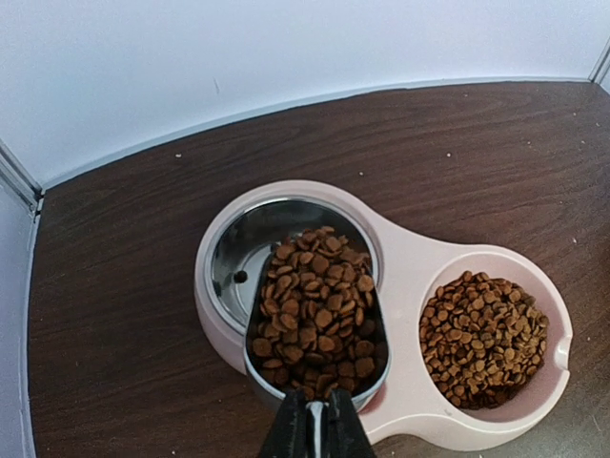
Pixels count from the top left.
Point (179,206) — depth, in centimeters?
30 cm
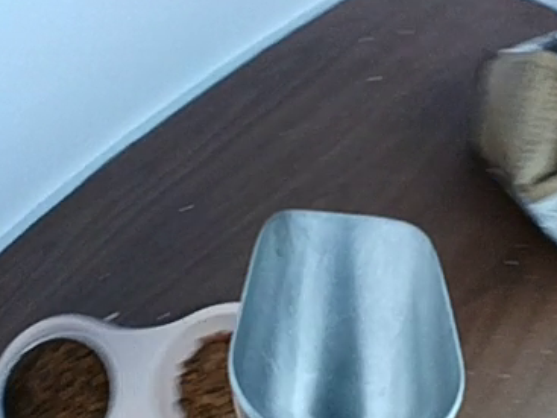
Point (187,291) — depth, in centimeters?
48 cm
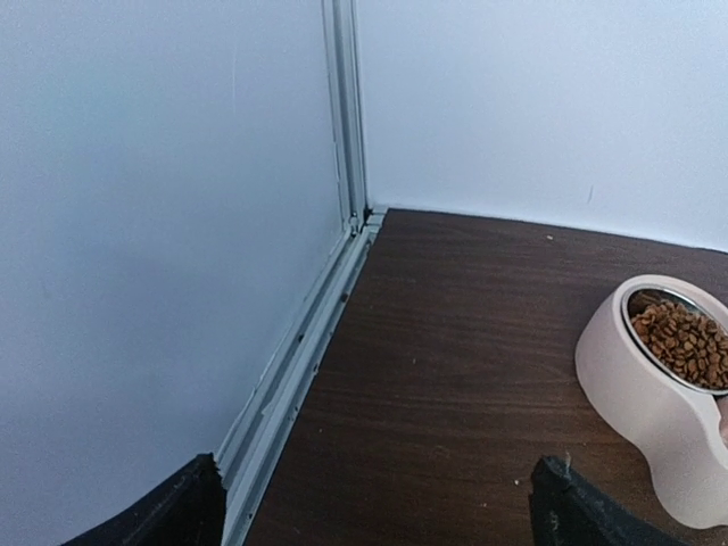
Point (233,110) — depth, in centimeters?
23 cm
